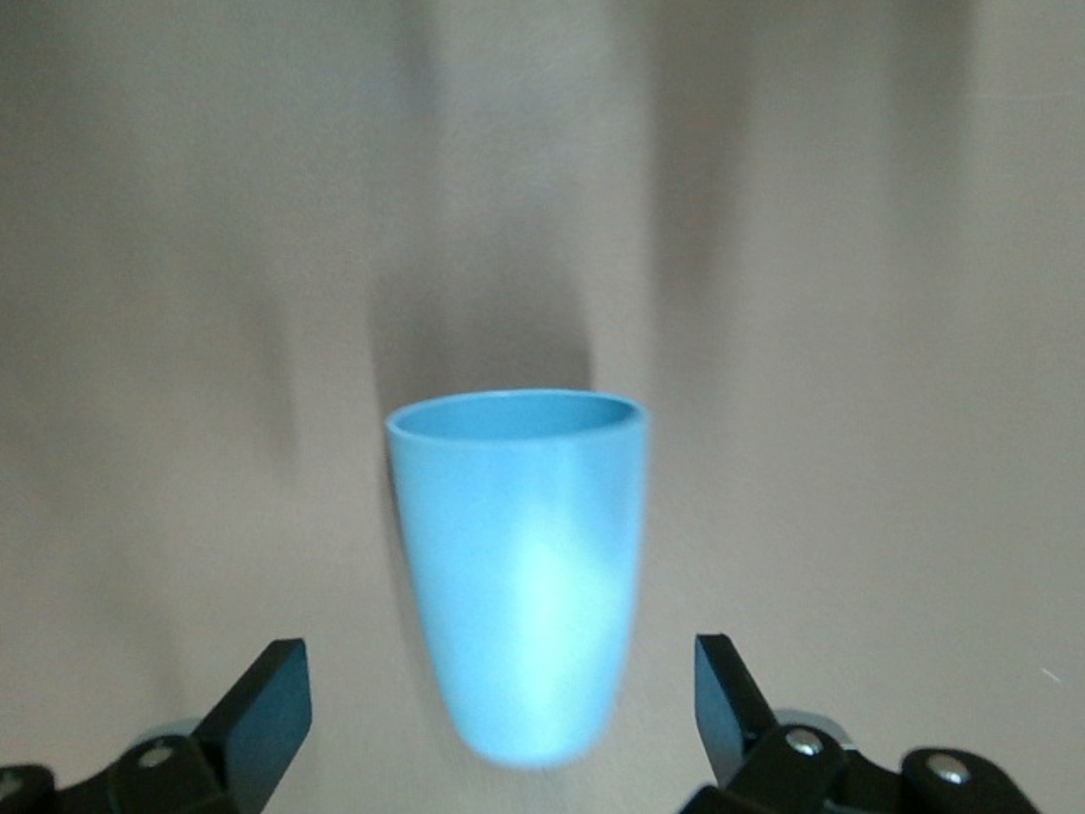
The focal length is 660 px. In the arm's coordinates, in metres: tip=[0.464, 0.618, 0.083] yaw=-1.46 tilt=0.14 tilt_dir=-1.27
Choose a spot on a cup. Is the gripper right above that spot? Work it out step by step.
Cup: at (516, 568)
Spot straight below the gripper: (495, 605)
Offset right in the image ~ 0.006 m
Offset up in the image ~ 0.011 m
Image right, in the arm's axes = (cos(yaw), sin(yaw)) = (cos(-1.46), sin(-1.46)) = (0.111, -0.994)
Image up, in the arm's axes = (-sin(yaw), cos(yaw)) = (0.994, 0.111)
Move = offset right * image right + offset up * image up = 0.006 * (0.111, -0.994) + 0.011 * (0.994, 0.111) = (0.012, -0.005) m
Goal = tip + move = (0.464, 0.618) + (0.012, -0.005) = (0.476, 0.613) m
Length of the move = sqrt(0.012**2 + (-0.005)**2) = 0.013 m
Lined up (within 0.02 m)? 0.013 < 0.02, so yes
